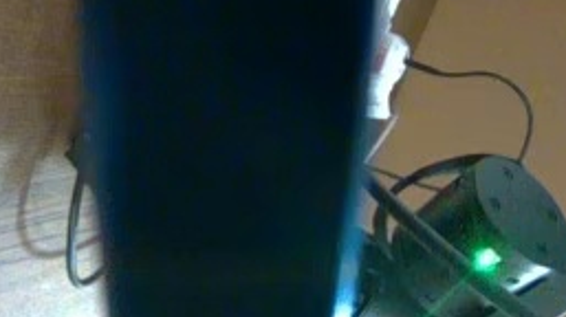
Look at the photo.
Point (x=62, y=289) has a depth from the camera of 41 centimetres.
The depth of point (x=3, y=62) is 28 centimetres.
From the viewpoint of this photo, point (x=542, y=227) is 33 centimetres away.
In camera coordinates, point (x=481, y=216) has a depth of 31 centimetres.
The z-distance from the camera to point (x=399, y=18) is 88 centimetres.
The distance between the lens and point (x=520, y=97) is 100 centimetres.
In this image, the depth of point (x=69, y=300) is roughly 43 centimetres.
